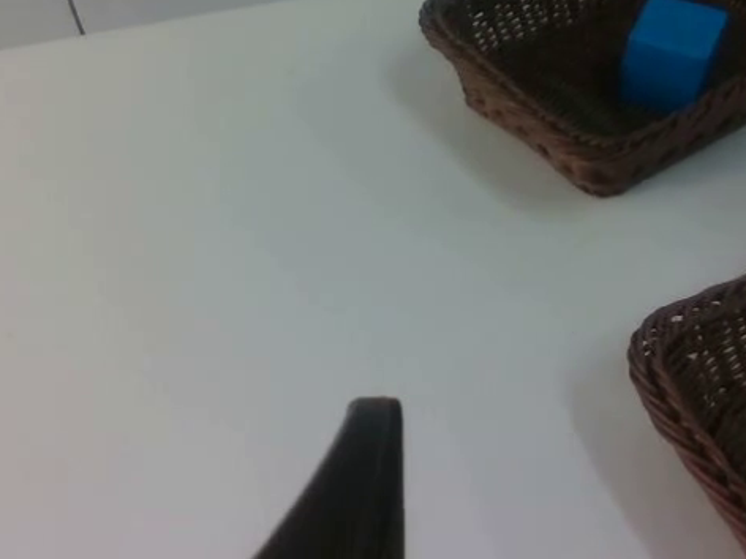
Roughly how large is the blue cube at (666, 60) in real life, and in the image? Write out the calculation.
True span ≈ 6.9 cm
Edge pixels: (651, 107), (687, 1)
Span in pixels = √((687 - 651)² + (107 - 1)²) = 112 px
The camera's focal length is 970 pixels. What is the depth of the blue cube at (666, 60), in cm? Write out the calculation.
Distance = focal length × true span / span in pixels = 970 × 6.9 / 112 = 59.8 cm
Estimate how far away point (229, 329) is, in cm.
54.6
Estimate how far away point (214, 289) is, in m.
0.57
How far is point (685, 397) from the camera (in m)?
0.46
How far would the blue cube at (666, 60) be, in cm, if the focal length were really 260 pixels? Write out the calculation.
Distance = focal length × true span / span in pixels = 260 × 6.9 / 112 = 16.0 cm
